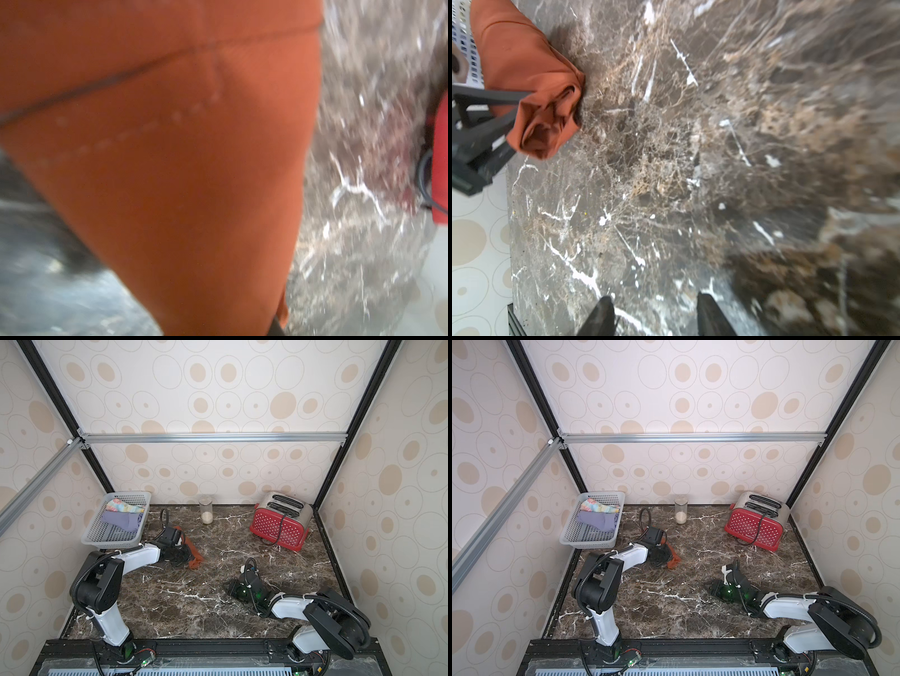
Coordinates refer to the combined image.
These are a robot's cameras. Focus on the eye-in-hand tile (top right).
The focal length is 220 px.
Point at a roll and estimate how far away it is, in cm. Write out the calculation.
Location: (533, 79)
Endpoints: (472, 34), (572, 135)
Span in pixels = sqrt((572 - 472)^2 + (135 - 34)^2) = 142 px
True span ≈ 14.5 cm
Depth = focal length * true span / span in pixels = 220 * 14.5 / 142 = 22.5 cm
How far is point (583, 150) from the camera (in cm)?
21.7
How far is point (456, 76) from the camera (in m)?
0.234
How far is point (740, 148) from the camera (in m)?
0.097
